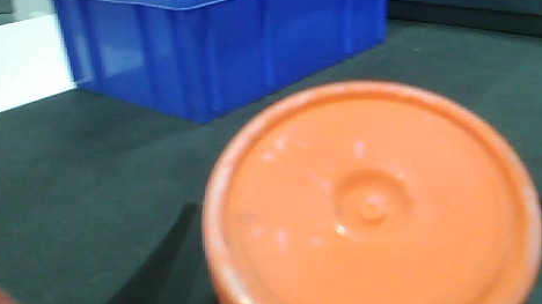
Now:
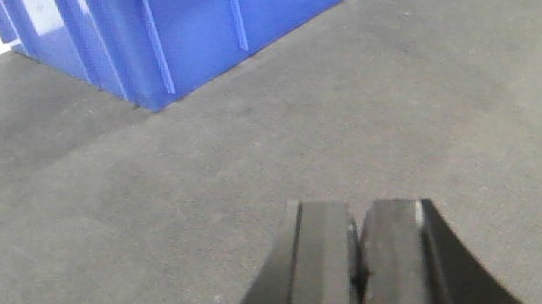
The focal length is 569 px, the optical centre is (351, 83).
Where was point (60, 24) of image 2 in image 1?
[137, 58]
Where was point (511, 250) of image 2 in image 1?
hidden
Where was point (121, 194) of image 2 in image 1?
[184, 168]
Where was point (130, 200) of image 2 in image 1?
[192, 171]
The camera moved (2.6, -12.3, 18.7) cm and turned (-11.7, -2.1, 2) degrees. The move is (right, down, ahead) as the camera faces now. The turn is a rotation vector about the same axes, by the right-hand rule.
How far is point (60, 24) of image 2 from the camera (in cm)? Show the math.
In image 1: (137, 58)
Lens distortion: small
Corrected for the turn = (137, 58) rotated by (11.7, 2.1, -2) degrees = (152, -53)
Disparity in x = 152 - 60 = 92 px
Pixels from centre = 152 - 351 = -199 px
Depth = (focal length × move right - pixels from centre × move ahead) / disparity = (569 × 2.6 - (-199) × 18.7) / 92 = (1479.4 - (-3721.3)) / 92 = 5200.7 / 92 = 56.5 cm
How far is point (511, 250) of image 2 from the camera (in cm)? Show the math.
In image 1: hidden, so can't triangulate
Estimated depth ≈ 38.1 cm
